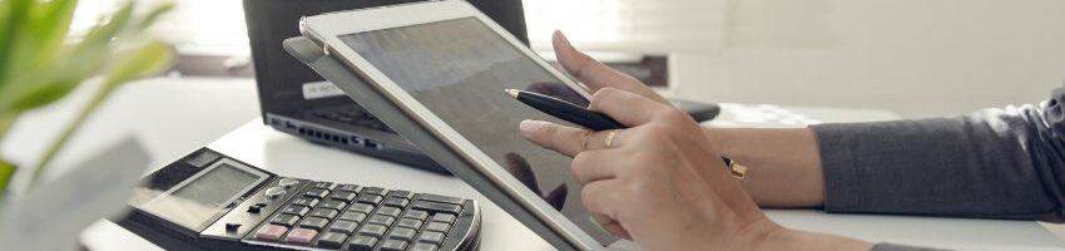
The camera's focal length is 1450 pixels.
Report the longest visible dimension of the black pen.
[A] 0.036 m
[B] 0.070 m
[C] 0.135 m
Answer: [C]
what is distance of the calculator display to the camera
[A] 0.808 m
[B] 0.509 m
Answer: [A]
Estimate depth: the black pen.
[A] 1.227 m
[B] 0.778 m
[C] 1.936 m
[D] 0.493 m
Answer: [B]
